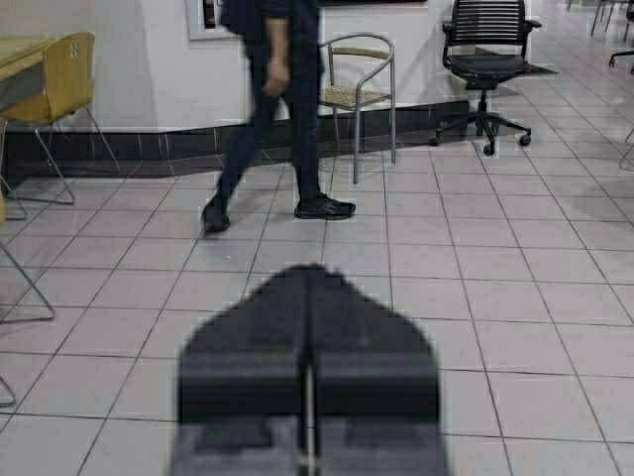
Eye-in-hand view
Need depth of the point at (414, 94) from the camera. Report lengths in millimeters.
3687 millimeters
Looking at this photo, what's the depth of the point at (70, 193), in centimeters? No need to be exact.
303 centimeters
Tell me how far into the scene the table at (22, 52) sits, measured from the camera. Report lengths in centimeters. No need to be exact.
291 centimeters
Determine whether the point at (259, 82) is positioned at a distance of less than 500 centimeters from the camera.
yes
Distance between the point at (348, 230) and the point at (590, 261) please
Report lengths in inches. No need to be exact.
38 inches
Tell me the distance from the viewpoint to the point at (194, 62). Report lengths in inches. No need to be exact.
128 inches
